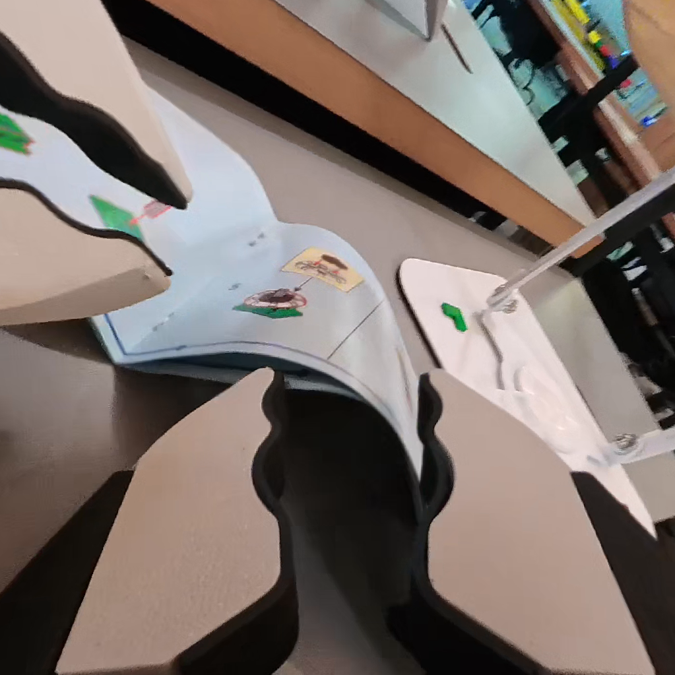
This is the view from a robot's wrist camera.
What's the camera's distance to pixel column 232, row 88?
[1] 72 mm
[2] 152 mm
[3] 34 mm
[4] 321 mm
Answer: [4]
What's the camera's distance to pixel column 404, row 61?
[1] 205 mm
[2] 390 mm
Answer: [2]
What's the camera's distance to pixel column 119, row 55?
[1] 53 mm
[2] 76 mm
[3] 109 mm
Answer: [3]
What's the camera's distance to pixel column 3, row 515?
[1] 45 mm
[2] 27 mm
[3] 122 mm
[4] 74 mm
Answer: [3]
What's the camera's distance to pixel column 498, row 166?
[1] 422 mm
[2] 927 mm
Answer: [1]
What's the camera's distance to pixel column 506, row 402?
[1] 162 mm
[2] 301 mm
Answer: [2]
